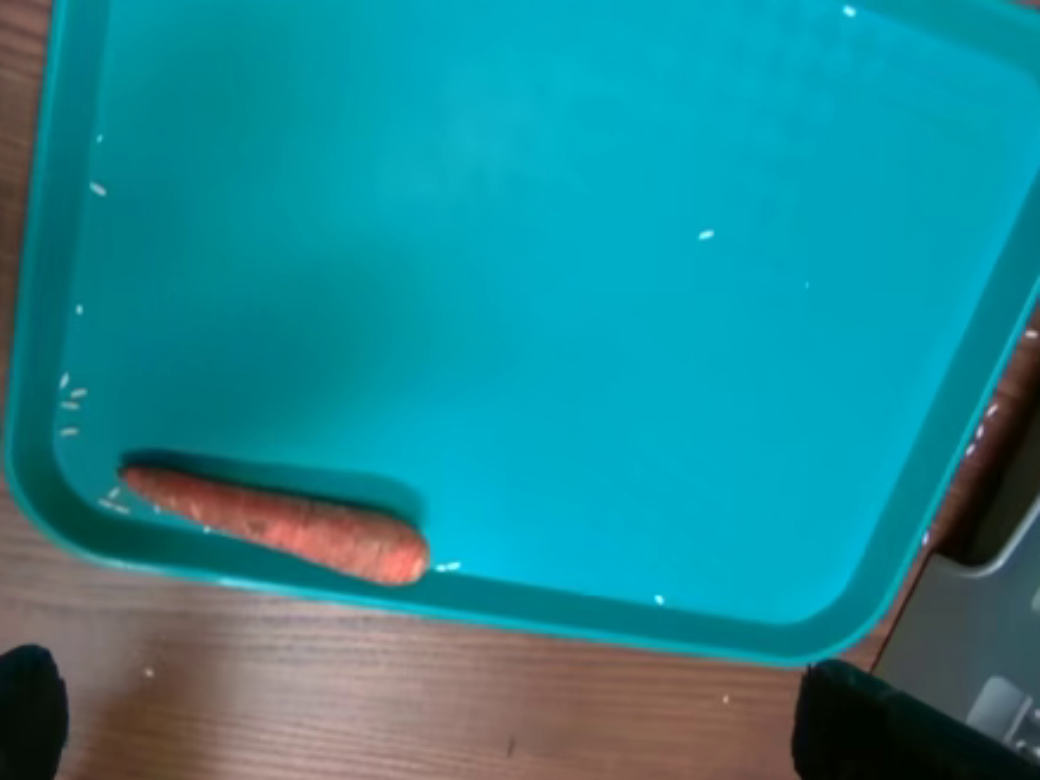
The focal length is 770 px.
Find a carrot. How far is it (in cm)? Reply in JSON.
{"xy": [343, 537], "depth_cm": 31.0}
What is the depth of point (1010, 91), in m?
0.320
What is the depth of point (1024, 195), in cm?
33.7
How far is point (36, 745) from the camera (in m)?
0.090
